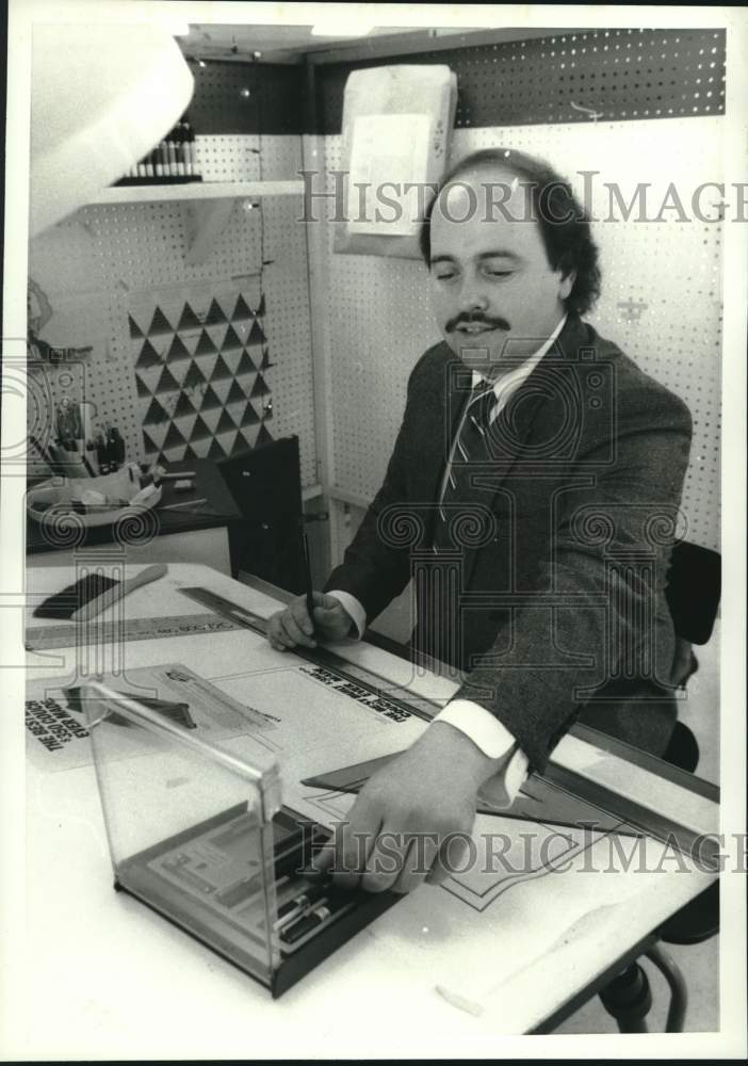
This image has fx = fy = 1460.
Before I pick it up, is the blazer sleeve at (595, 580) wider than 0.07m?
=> yes
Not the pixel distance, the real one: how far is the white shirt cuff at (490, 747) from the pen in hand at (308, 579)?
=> approximately 0.3m
